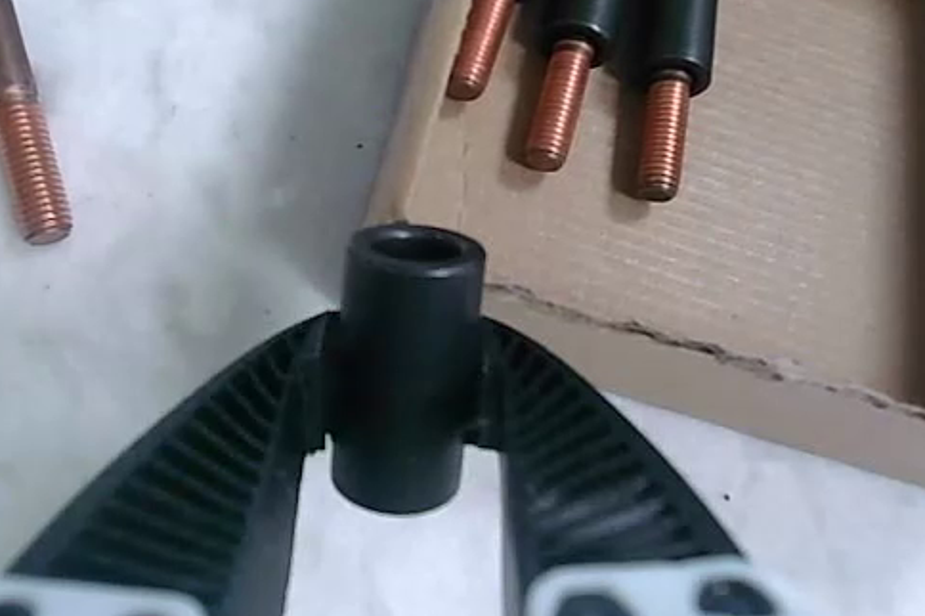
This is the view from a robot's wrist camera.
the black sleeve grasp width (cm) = 2.1
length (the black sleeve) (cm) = 4.2
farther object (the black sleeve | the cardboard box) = cardboard box
